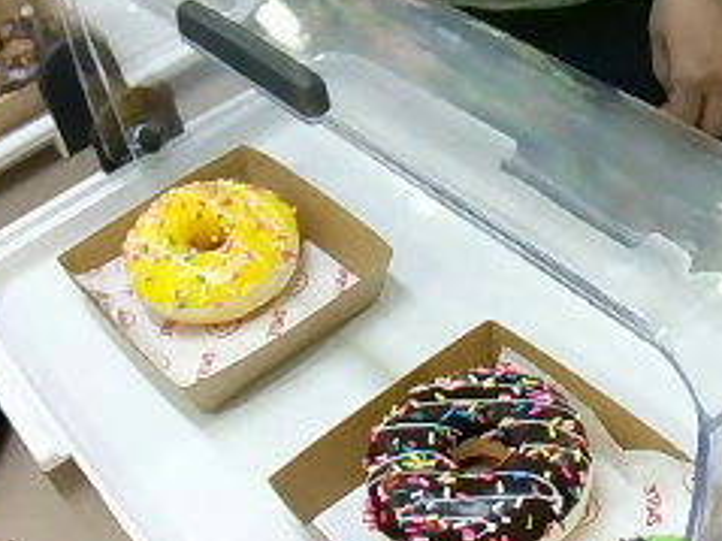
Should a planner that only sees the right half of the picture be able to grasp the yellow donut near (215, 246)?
No
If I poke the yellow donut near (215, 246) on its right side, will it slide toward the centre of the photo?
No
